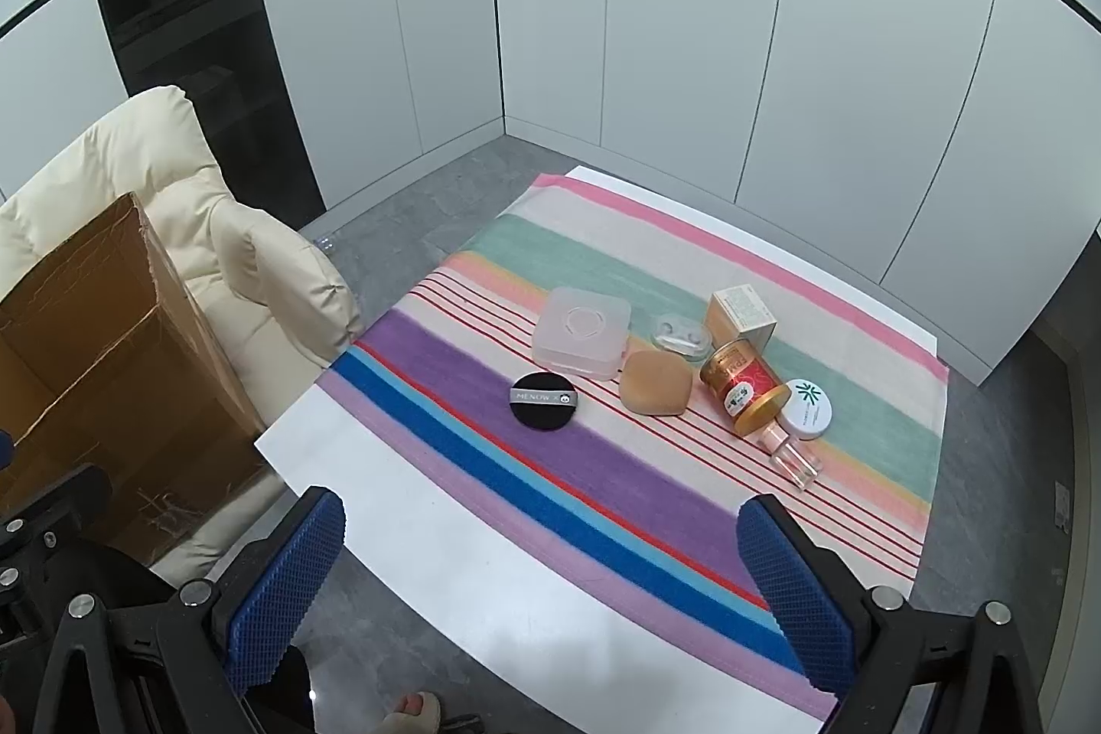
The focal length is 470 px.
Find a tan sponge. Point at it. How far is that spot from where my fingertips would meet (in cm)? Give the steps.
Where the fingertips would meet: pixel (540, 488), depth: about 12.9 cm
Tan sponge: pixel (656, 383), depth: about 38.8 cm
Ahead = object depth - fingertip depth = 38.8 - 12.9 = 25.9 cm
Right of the fingertips: about 9.9 cm
Down from the fingertips: about -1.6 cm
Total distance = sqrt(ahead^2 + right^2 + down^2) = sqrt(25.9^2 + 9.9^2 + (-1.6)^2) = 27.8 cm
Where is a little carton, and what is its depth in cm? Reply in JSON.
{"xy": [742, 314], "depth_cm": 38.5}
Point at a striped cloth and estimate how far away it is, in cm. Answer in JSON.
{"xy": [612, 480], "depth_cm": 35.4}
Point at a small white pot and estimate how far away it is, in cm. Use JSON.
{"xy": [806, 407], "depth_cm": 36.6}
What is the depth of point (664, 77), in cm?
106.5
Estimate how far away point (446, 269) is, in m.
0.500
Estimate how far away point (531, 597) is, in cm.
30.2
